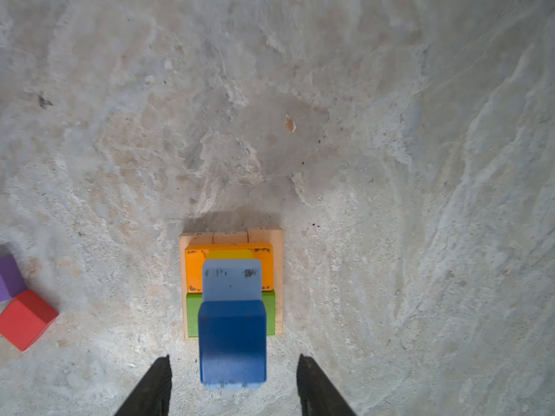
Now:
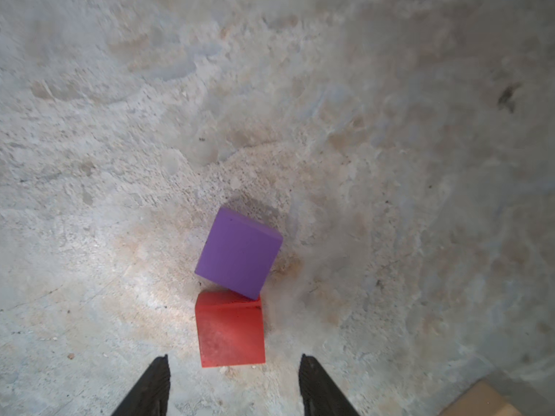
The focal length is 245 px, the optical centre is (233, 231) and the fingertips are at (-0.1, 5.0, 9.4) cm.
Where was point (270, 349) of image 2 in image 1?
[66, 314]
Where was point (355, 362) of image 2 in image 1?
[112, 282]
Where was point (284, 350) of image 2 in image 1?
[73, 308]
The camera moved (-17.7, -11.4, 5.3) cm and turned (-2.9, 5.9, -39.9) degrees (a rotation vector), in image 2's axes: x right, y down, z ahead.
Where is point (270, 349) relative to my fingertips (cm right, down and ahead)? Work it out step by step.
Match in image 1: (66, 314)
Lens distortion: small
Corrected for the turn = (66, 314) rotated by (2.9, -5.9, 39.9) degrees = (16, 163)
Shift in x = 16 - 270 = -254 px
Pixels from centre = 16 - 233 = -217 px
Depth = (focal length * move right - pixels from centre * move ahead) / shift = (245 * (-17.7) - (-217) * 5.3) / (-254) = (-4336.5 - (-1150.1)) / (-254) = -3186.4 / (-254) = 12.5 cm
Right of the camera ~ 1.9 cm
Down from the camera ~ 5.6 cm
From the fingertips = (right, down, depth) - fingertips = (1.9, 5.6, 12.5) - (-0.1, 5.0, 9.4) = (2.0, 0.6, 3.1) cm
If I closed now, would that point be between the fingertips? no
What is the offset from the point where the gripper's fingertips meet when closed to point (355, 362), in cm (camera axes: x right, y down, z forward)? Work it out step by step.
Match in image 1: (112, 282)
Lens distortion: small
Corrected for the turn = (112, 282) rotated by (2.9, -5.9, 39.9) degrees = (80, 169)
Shift in x = 80 - 355 = -275 px
Pixels from centre = 80 - 233 = -153 px
Depth = (focal length * move right - pixels from centre * move ahead) / shift = (245 * (-17.7) - (-153) * 5.3) / (-275) = (-4336.5 - (-810.9)) / (-275) = -3525.6 / (-275) = 12.8 cm
Right of the camera ~ 6.4 cm
Down from the camera ~ 6.4 cm
From the fingertips = (right, down, depth) - fingertips = (6.4, 6.4, 12.8) - (-0.1, 5.0, 9.4) = (6.5, 1.4, 3.4) cm
If I closed now, would that point be between the fingertips? no
